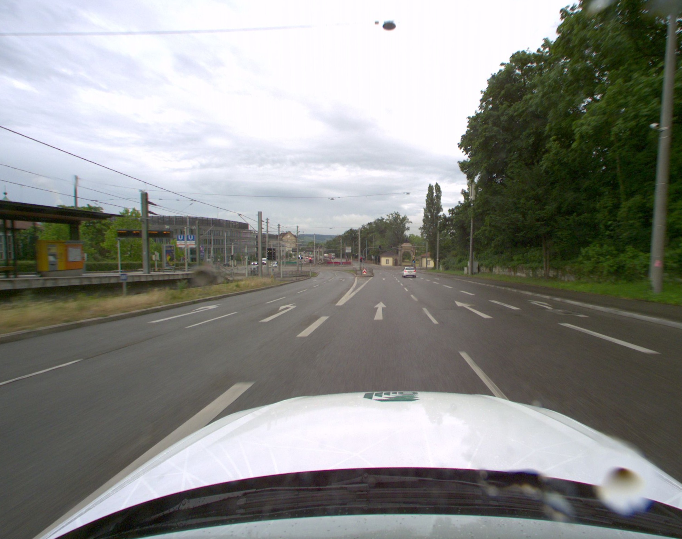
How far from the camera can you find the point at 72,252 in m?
20.4

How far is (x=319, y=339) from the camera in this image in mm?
6951

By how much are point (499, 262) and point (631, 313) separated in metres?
26.7

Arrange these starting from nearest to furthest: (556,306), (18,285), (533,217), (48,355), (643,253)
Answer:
(48,355) < (556,306) < (643,253) < (18,285) < (533,217)

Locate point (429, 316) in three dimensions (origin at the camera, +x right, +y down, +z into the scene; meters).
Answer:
(2.61, 1.34, 9.34)

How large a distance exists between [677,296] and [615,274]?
6.80 meters

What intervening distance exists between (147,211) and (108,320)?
18.3 m

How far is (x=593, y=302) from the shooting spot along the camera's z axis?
10.4 meters

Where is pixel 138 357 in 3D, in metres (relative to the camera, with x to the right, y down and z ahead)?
(-3.39, 1.49, 6.24)

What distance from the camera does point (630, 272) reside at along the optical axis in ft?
47.2

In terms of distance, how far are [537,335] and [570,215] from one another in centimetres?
1644

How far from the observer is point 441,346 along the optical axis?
19.4ft

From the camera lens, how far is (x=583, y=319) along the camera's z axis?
25.9ft

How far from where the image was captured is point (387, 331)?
24.7ft

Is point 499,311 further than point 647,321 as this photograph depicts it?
Yes

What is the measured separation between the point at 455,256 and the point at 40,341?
58.9 metres

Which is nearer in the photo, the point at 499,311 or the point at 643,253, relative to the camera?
the point at 499,311

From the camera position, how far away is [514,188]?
2088 cm

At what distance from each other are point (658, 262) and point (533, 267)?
14918 millimetres

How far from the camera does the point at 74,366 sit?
19.5 ft

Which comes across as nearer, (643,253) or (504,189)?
(643,253)

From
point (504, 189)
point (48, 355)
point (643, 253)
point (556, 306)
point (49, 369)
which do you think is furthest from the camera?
point (504, 189)

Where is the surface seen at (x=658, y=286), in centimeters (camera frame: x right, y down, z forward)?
(1185, 64, 1081)
